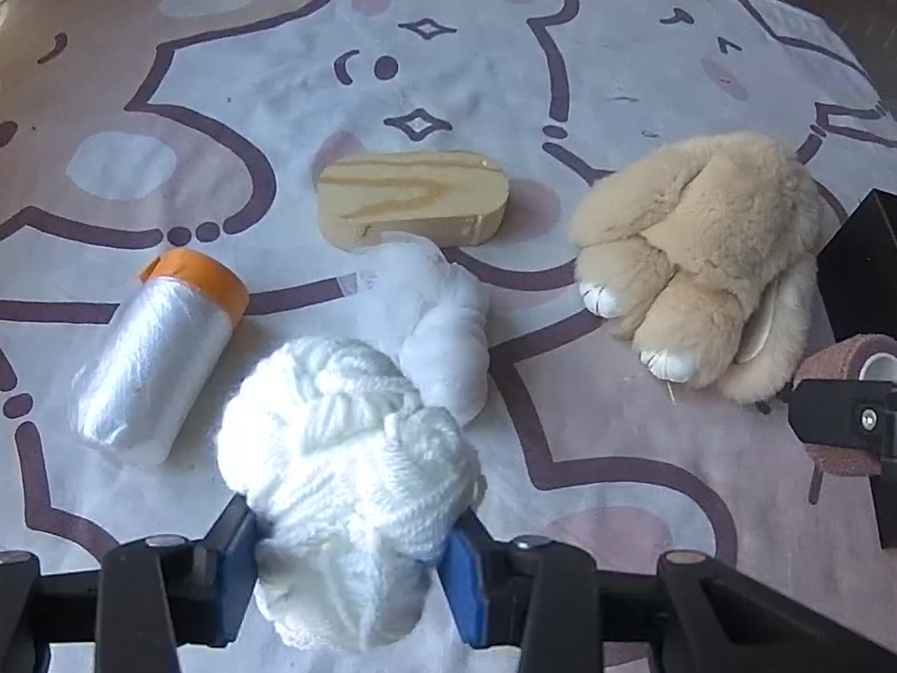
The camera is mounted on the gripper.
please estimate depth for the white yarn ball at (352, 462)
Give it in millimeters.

133mm.

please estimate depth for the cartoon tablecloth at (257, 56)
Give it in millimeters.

413mm.

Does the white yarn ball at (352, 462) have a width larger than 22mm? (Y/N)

Y

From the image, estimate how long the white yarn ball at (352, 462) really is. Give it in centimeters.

Estimated 6.6cm.

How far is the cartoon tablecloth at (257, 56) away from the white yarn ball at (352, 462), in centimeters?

It's about 35.2cm.

